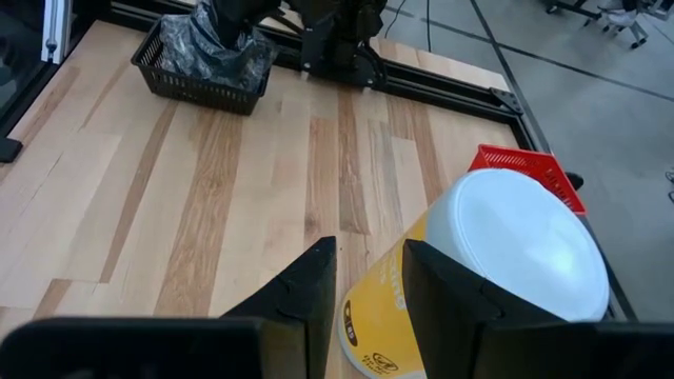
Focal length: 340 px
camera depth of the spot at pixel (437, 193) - 0.503 m
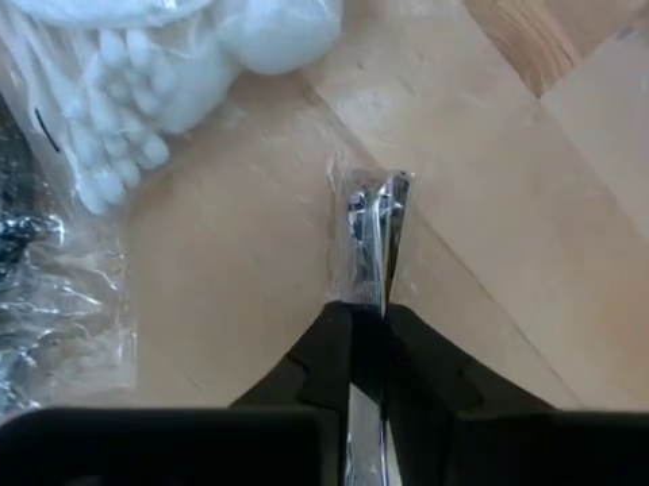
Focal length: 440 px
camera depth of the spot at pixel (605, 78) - 0.104 m
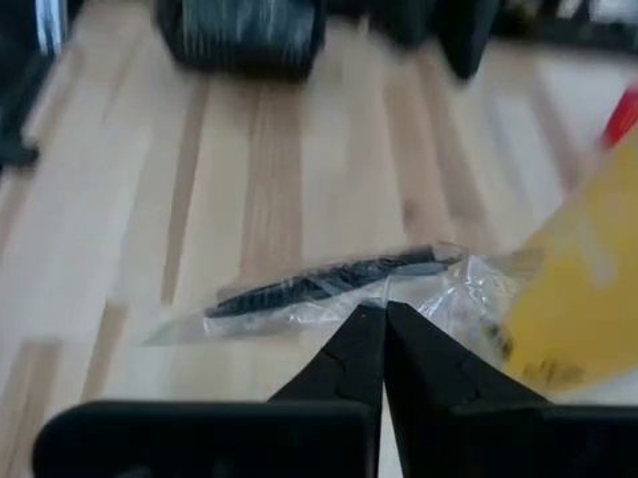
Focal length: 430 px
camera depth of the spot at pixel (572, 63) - 0.548 m
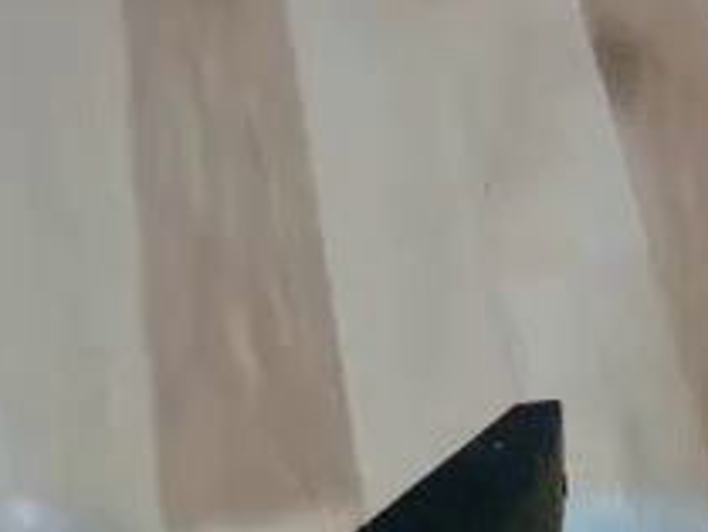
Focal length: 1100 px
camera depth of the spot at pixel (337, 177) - 0.311 m
